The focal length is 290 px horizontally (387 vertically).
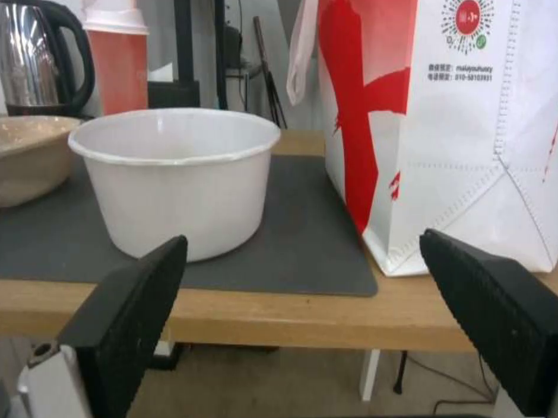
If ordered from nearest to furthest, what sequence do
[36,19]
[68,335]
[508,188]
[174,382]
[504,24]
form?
[68,335] < [504,24] < [508,188] < [36,19] < [174,382]

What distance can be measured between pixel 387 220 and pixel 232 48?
1.812 m

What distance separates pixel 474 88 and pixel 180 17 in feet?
2.884

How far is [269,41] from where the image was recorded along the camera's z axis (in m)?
3.089

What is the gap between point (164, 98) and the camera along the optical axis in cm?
73.9

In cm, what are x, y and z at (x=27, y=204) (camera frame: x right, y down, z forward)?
(-34.5, -0.4, 39.3)

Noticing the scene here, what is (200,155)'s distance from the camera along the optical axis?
18.41 inches

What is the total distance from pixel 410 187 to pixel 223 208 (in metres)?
0.187

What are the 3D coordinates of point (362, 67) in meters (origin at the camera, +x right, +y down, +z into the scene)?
(0.085, -0.107, 0.291)

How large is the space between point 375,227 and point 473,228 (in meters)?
0.097

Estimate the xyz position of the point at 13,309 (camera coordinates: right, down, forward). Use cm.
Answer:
(-22.7, 6.4, 24.5)

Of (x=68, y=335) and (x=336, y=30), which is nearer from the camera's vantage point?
(x=68, y=335)

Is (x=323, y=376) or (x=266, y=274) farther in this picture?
(x=323, y=376)

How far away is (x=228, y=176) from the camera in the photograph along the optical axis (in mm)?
282

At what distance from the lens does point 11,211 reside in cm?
37.8

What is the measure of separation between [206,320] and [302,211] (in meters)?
0.213

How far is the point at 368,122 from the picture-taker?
0.298 m

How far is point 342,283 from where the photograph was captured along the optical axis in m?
0.292

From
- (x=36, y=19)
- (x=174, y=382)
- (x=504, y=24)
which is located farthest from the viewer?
(x=174, y=382)

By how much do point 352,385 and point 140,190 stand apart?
1.248 m

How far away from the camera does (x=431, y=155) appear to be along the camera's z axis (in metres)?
0.275

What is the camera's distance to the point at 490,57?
25.3cm
